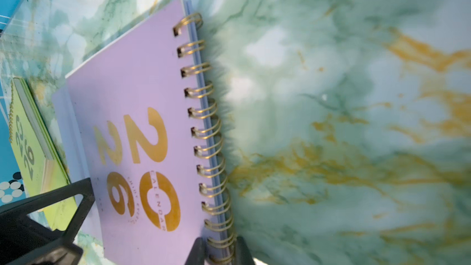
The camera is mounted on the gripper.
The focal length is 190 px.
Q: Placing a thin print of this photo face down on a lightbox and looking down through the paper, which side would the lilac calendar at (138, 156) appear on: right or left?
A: right
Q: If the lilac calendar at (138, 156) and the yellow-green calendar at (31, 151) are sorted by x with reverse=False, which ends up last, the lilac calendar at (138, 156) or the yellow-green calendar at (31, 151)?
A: the lilac calendar
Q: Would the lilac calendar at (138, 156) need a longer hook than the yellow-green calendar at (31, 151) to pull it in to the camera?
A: no
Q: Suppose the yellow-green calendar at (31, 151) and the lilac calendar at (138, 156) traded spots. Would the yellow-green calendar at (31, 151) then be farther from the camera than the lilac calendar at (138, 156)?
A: no
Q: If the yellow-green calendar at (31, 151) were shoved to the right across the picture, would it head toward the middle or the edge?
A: the middle
